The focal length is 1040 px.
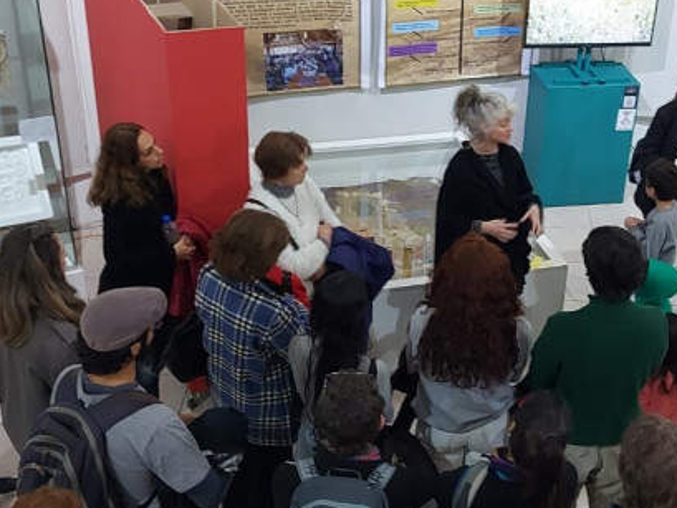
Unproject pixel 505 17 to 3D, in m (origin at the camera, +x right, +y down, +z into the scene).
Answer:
(1.11, -1.56, 6.81)

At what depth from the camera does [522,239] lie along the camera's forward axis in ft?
15.1

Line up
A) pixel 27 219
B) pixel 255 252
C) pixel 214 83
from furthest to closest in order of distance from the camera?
pixel 27 219
pixel 214 83
pixel 255 252

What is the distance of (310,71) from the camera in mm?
6742

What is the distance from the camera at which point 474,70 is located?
6.96 metres

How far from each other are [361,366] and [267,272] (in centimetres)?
45

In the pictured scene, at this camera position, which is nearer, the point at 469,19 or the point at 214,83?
the point at 214,83

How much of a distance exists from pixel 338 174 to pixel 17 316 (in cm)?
206

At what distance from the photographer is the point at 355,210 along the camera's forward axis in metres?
4.87

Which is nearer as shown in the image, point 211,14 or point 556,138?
point 211,14

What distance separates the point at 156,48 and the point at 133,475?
2087 millimetres

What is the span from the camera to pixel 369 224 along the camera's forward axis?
4898 millimetres

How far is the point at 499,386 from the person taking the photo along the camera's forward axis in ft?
10.7

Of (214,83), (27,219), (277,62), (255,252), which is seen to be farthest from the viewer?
(277,62)

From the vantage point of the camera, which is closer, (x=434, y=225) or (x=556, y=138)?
(x=434, y=225)

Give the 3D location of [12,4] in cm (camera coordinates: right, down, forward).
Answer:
(-160, -124, 546)

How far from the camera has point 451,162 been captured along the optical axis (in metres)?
4.49

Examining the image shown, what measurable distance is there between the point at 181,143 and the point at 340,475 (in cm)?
201

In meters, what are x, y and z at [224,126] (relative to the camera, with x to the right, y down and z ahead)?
(-0.45, -0.52, 4.32)

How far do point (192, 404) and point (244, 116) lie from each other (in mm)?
1382

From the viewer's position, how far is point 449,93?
23.1 ft

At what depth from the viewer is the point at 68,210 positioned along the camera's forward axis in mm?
6062

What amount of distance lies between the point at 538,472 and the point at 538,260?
2.49 metres
